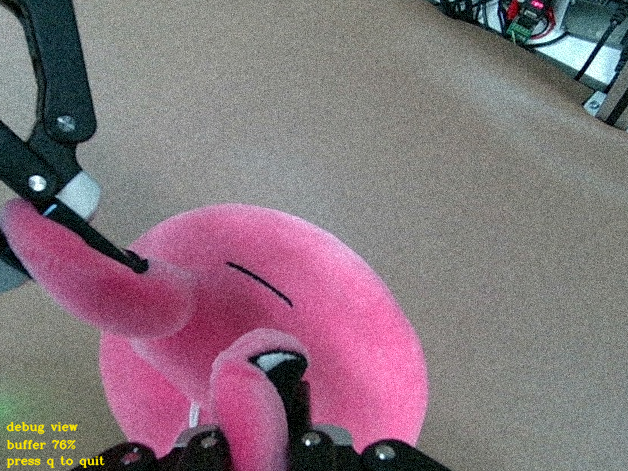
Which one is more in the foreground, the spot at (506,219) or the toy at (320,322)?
toy at (320,322)
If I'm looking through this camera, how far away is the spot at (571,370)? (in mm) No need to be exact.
491
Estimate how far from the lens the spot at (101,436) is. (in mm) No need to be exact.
602
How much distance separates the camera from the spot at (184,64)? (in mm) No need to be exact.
787
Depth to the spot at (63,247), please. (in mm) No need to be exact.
129
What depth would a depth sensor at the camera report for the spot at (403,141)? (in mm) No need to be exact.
630
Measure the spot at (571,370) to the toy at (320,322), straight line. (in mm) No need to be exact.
438
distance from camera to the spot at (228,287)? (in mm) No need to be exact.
182
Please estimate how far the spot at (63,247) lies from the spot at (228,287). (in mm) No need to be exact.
68
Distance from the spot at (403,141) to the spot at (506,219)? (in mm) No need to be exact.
176
